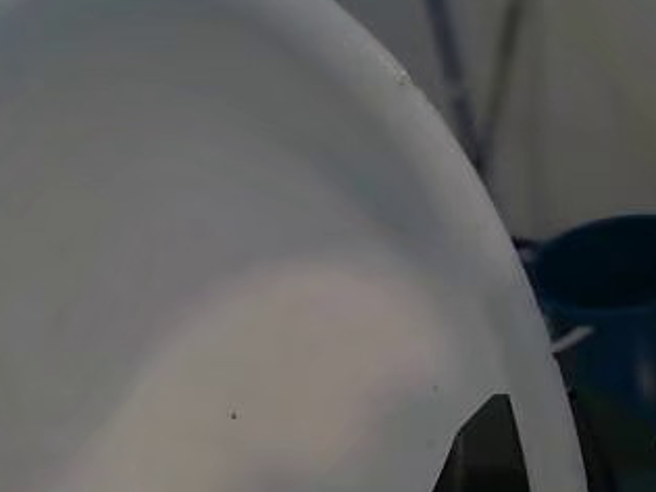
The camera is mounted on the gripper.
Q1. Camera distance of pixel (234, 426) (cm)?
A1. 13.2 cm

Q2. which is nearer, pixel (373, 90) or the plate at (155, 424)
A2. Pixel (373, 90)

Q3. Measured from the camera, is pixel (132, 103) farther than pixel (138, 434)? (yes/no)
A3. No

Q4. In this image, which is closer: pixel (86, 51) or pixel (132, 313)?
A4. Pixel (86, 51)

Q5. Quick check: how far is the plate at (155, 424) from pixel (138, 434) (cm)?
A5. 0.4 cm

